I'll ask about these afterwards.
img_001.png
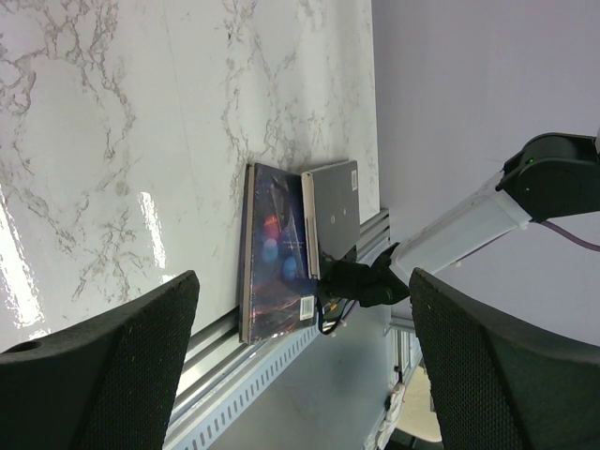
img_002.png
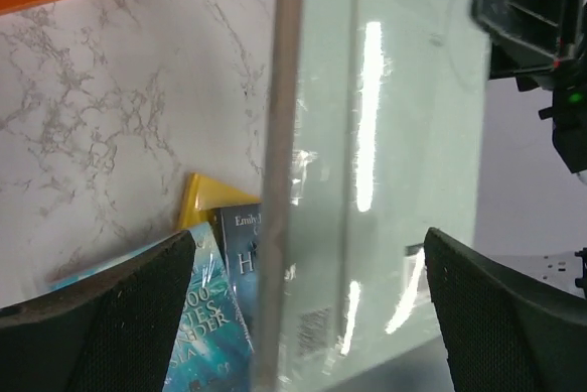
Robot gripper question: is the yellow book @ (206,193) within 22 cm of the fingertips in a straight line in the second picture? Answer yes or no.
no

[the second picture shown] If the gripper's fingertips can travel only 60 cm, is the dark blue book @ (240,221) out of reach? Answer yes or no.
no

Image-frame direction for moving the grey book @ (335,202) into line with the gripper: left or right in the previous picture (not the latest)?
left

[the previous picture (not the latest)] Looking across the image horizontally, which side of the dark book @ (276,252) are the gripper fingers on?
right

